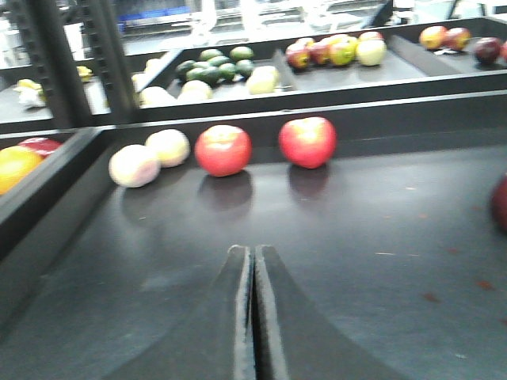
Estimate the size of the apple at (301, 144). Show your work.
Actual size ≈ 10.3 cm
Opposite edges: (280, 148), (336, 138)
Apparent size = √((336 - 280)² + (148 - 138)²) = 57 px
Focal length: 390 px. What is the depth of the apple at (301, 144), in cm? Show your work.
Depth = focal length × actual size / apparent size = 390 × 10.3 / 57 = 70.5 cm
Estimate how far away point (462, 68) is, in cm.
115.9
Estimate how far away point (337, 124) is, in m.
0.798
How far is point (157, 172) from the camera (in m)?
0.739
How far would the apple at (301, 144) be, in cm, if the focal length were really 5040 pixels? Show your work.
Depth = focal length × actual size / apparent size = 5040 × 10.3 / 57 = 910.7 cm
